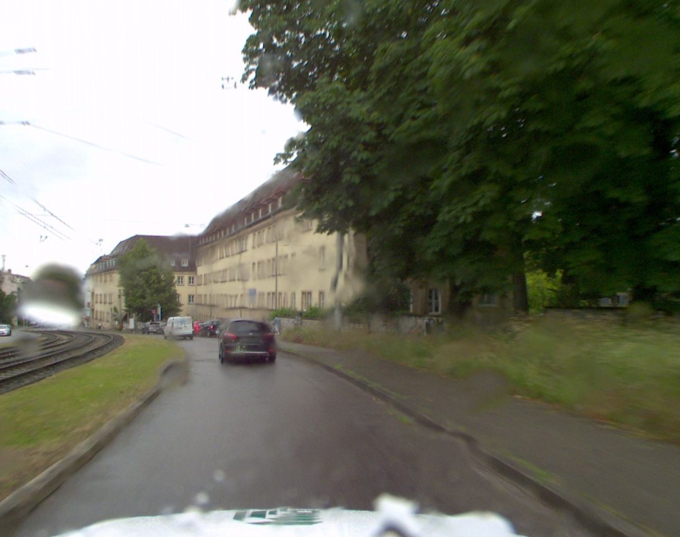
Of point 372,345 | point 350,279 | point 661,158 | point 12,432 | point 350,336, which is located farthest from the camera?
point 350,279

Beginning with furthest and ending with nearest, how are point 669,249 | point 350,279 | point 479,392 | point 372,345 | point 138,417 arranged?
1. point 350,279
2. point 372,345
3. point 669,249
4. point 479,392
5. point 138,417

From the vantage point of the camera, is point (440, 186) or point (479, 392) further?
point (440, 186)

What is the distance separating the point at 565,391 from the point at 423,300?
36217 mm

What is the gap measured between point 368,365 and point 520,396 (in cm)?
559

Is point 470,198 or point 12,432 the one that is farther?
point 470,198

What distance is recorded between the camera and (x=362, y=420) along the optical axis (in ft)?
25.1

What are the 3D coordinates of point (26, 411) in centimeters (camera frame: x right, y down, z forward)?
(-483, 216, 749)

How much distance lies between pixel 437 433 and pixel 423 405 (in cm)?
117

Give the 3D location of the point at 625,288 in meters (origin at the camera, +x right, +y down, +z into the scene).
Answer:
(6.17, 0.49, 12.73)

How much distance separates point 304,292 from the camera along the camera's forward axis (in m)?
51.9

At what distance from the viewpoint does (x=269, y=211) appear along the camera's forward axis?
2577 inches

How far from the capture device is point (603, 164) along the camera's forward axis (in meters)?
12.8

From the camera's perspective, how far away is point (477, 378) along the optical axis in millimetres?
10503

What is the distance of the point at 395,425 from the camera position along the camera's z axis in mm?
7302

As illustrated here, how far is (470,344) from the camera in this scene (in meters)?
14.9

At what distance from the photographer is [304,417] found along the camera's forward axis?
8001 mm

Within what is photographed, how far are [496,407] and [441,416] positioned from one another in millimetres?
1079

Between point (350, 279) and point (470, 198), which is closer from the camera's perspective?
point (470, 198)

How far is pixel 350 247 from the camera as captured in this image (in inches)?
1666

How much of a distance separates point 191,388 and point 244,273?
62.0m

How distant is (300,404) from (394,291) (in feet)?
86.5

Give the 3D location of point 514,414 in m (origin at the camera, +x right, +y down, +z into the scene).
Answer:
(2.25, 1.92, 7.33)
